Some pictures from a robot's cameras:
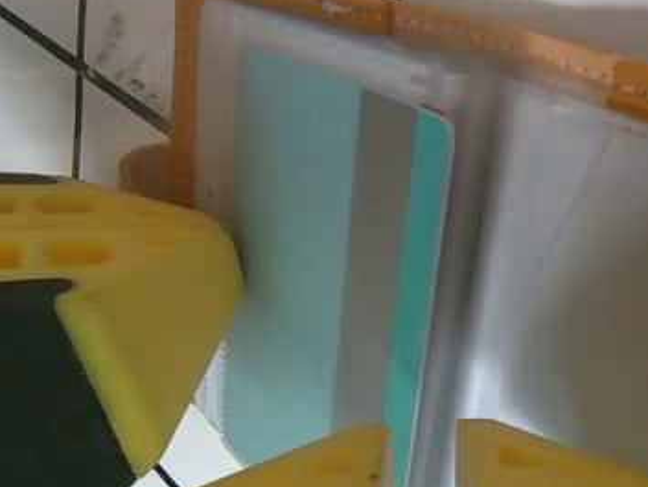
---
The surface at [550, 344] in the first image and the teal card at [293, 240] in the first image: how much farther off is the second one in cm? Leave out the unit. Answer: 2.6
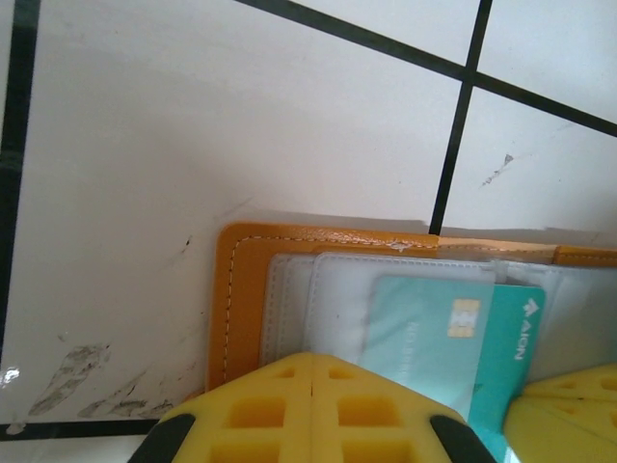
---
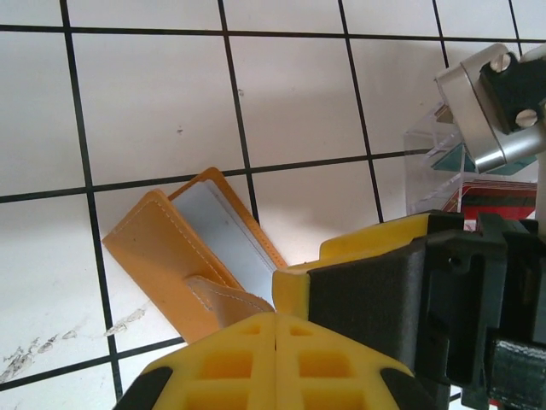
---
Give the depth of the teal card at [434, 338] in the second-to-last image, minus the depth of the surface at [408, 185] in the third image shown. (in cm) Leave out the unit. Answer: -17.0
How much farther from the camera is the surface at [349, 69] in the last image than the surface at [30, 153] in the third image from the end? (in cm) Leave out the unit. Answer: 3.6
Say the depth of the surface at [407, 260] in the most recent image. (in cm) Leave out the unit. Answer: 10.0
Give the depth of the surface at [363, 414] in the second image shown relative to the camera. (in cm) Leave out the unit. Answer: 7.3
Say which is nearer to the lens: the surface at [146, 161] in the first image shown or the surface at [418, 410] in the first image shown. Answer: surface at [418, 410] in the first image shown
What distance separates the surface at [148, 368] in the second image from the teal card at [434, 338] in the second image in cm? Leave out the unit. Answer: 7.3
